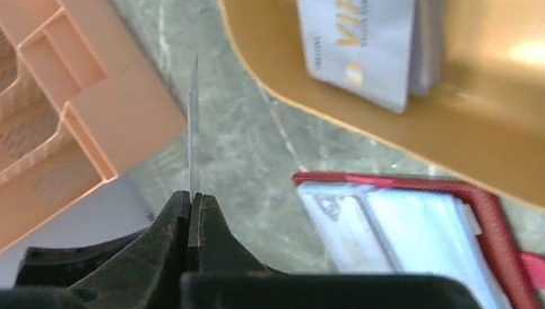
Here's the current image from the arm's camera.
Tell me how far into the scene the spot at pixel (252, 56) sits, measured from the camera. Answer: 25.7 cm.
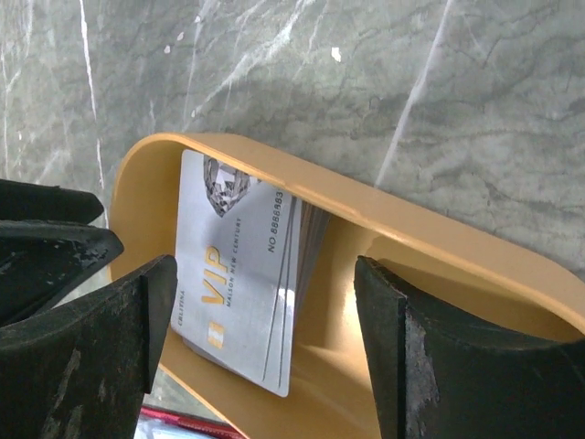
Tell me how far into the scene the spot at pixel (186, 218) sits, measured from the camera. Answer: 16.4 cm.
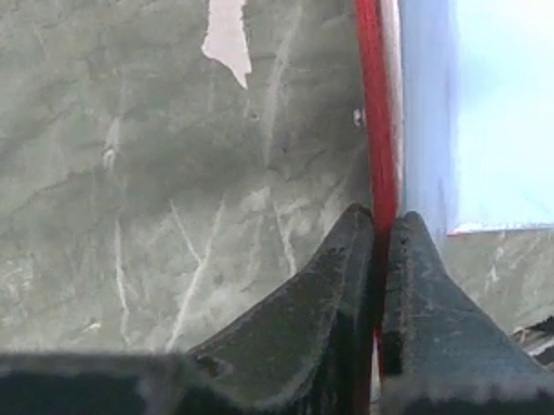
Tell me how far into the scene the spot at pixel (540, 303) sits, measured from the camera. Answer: 24.7 cm.
